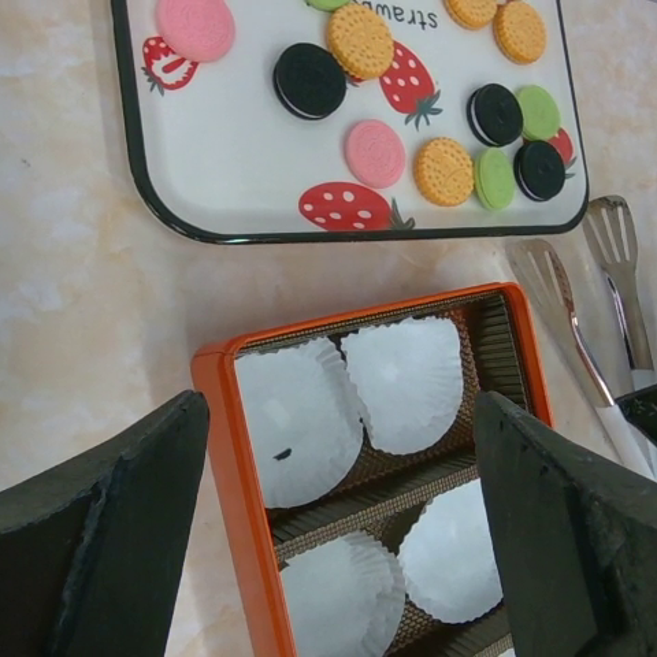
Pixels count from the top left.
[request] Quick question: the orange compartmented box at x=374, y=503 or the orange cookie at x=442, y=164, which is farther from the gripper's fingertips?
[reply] the orange cookie
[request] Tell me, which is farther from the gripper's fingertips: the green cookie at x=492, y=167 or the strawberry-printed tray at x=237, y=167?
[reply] the green cookie
